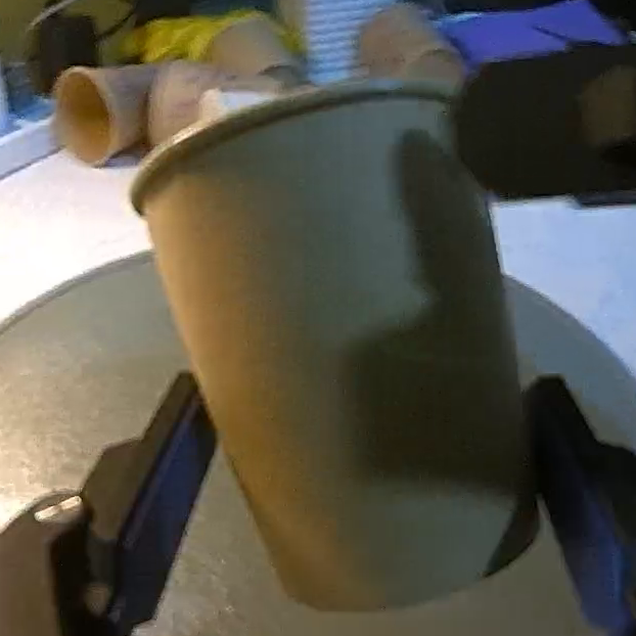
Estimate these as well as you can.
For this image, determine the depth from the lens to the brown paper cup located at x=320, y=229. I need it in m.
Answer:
I'd say 0.089 metres.
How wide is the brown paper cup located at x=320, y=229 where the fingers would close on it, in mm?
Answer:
About 51 millimetres.
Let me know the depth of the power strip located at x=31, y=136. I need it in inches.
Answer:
About 16.9 inches.
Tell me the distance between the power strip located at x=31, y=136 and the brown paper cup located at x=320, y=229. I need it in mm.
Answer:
429 millimetres or so.
